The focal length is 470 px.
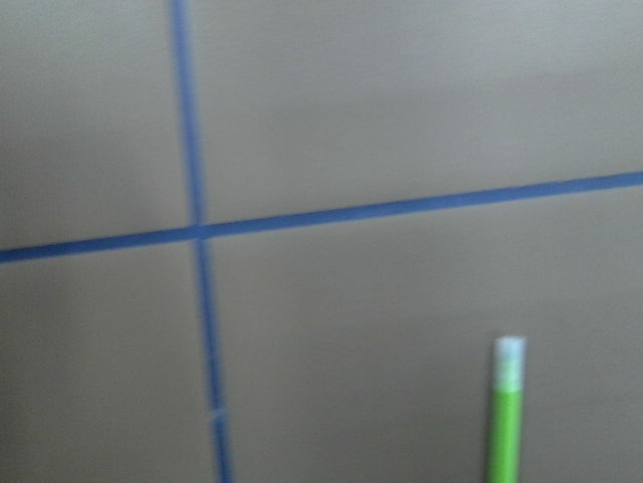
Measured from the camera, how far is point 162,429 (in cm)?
35.1

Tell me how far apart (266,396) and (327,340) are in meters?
0.06

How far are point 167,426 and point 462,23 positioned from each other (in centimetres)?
36.9

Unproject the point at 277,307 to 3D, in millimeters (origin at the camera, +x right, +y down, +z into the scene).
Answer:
(-33, 47, 348)

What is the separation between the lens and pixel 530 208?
0.34 m

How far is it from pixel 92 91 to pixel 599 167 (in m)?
0.38

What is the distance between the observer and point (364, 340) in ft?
1.14

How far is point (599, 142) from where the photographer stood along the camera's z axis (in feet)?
1.12

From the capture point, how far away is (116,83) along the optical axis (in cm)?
34.6

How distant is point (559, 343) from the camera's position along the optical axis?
345 millimetres

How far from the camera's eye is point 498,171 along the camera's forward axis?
0.34m

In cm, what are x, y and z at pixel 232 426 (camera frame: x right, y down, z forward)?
(-6.7, 13.6, 35.0)

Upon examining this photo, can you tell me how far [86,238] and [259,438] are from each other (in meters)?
0.20

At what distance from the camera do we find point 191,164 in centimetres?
34.6

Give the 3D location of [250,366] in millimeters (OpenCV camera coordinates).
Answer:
(-53, 91, 349)

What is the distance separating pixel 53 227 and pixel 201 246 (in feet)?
0.37

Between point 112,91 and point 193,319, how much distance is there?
180mm

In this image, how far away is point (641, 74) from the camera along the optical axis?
1.113 ft
